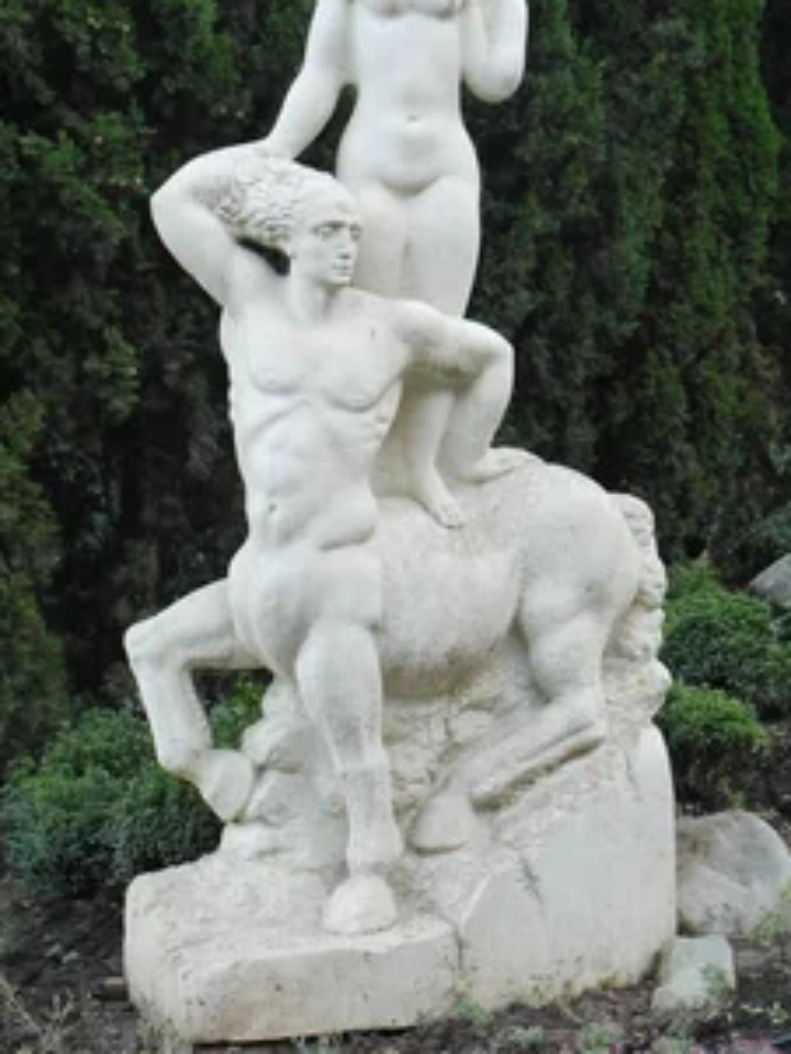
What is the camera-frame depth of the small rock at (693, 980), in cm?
504.7
